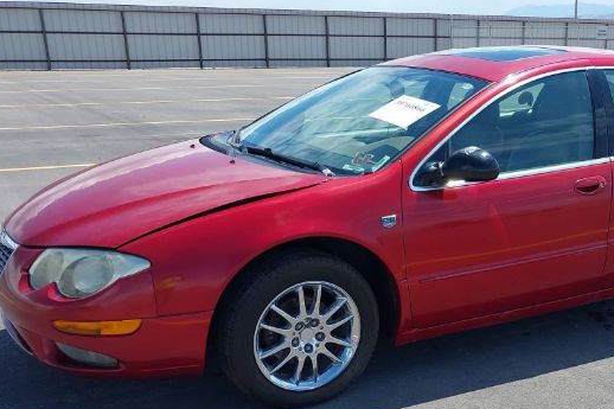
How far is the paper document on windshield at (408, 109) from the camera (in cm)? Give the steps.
Edge pixels: (368, 116), (439, 105)
Actual size: about 37.7 cm
Size in the image = sqrt((439 - 368)^2 + (116 - 105)^2) = 72 px
Focal length: about 820 px
Depth = focal length * actual size / size in the image = 820 * 37.7 / 72 = 429.4 cm
